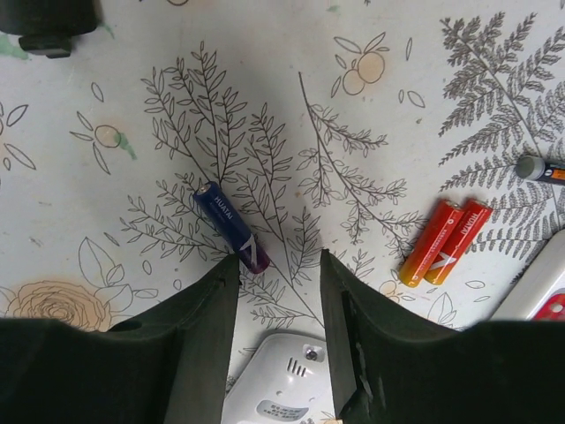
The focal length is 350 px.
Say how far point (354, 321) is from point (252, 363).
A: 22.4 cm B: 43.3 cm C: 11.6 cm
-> C
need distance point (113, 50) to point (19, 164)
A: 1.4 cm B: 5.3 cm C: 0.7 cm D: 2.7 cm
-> B
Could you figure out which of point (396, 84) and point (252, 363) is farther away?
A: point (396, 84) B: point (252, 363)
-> B
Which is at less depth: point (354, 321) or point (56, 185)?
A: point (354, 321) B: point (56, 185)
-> A
